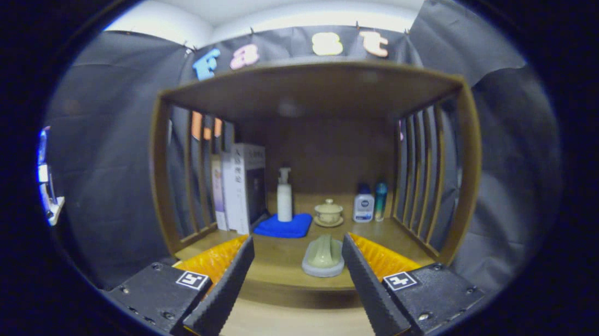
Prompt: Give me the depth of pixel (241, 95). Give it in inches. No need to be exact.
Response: 13

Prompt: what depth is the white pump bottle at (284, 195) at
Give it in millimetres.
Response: 527

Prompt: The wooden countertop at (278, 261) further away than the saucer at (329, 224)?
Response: No

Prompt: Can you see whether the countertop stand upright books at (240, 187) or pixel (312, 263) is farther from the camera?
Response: countertop stand upright books at (240, 187)

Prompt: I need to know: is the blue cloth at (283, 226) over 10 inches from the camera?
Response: Yes

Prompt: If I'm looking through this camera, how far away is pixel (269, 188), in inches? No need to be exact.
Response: 23

